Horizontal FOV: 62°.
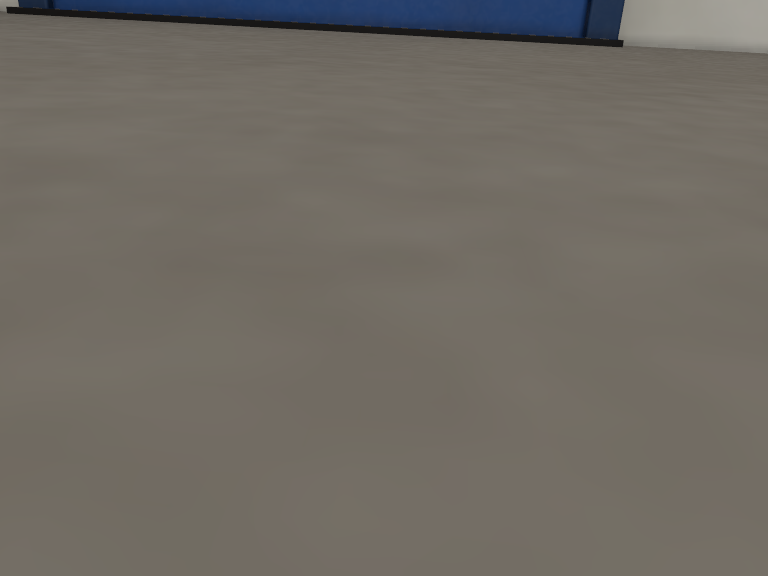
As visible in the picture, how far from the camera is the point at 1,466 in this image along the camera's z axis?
89mm

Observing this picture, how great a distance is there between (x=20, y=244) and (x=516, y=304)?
12.9 centimetres

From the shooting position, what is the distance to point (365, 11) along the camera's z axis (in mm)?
1999

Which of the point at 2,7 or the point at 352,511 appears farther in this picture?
the point at 2,7

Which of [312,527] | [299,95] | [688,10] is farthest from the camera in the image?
[688,10]

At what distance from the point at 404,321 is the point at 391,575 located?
68 millimetres

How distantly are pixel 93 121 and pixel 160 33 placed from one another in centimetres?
107.7

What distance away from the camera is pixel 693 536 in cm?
8.4

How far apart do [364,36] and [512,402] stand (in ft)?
5.657

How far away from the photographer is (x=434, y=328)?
0.444ft

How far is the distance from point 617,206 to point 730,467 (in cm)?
15.1

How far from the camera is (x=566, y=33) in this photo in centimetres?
197.7

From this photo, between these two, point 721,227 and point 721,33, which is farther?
point 721,33

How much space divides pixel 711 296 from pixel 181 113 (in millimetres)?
316

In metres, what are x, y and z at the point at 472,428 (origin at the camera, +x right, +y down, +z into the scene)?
(0.014, 0.023, 0.103)

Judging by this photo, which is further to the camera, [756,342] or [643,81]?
[643,81]

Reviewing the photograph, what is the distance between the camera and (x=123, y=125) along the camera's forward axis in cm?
33.4

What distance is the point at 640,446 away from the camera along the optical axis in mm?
101

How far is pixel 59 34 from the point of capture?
1.078m

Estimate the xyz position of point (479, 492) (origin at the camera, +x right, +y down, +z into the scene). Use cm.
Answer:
(1.3, 2.8, 8.9)

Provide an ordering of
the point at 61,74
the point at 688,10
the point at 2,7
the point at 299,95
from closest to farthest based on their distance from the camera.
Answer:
the point at 299,95, the point at 61,74, the point at 688,10, the point at 2,7

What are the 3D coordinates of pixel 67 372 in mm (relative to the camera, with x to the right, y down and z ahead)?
(-56, 15, 112)

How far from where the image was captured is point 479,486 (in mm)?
90
